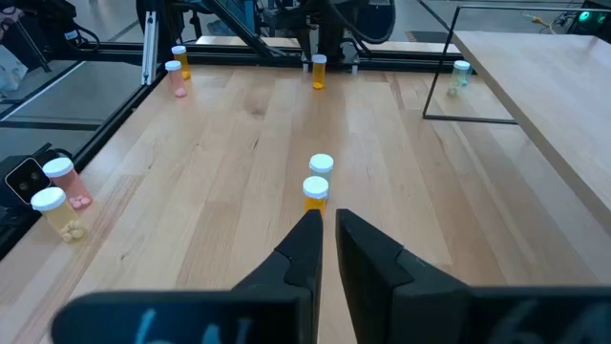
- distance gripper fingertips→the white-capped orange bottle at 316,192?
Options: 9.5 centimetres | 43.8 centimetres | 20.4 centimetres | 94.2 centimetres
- 20.4 centimetres
